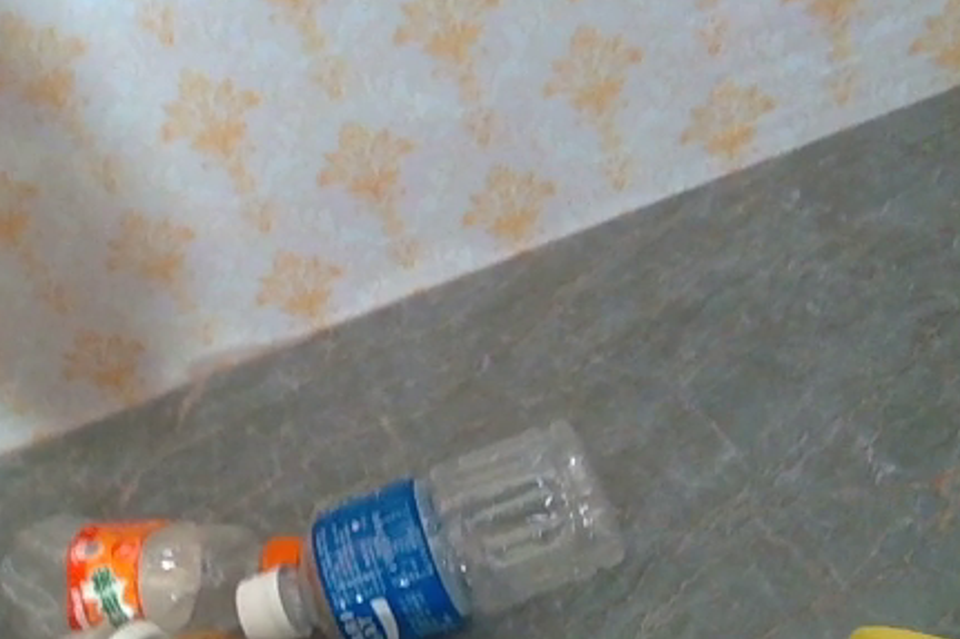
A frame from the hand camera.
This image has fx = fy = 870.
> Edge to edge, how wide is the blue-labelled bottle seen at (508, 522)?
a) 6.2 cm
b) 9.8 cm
a) 6.2 cm
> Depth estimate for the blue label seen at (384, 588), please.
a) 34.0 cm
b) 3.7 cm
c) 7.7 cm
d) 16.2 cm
a) 34.0 cm
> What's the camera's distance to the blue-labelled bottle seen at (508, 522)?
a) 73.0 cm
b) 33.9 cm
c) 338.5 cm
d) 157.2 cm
b) 33.9 cm
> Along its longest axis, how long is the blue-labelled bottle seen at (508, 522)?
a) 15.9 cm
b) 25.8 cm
a) 15.9 cm
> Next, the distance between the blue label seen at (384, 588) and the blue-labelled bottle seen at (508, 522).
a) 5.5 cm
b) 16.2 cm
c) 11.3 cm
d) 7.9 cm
a) 5.5 cm
